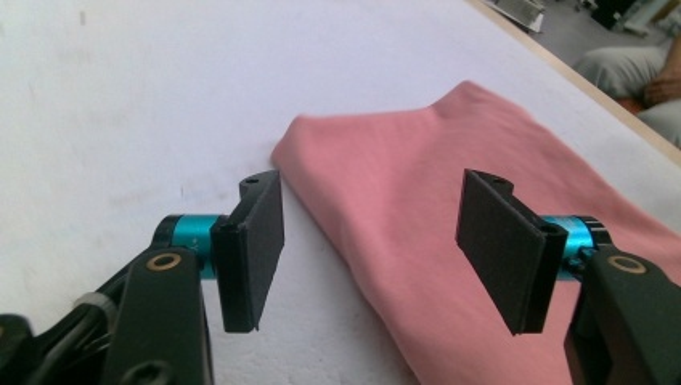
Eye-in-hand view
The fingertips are 6 centimeters off the table.
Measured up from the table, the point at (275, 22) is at 0 centimeters.
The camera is 14 centimeters above the table.
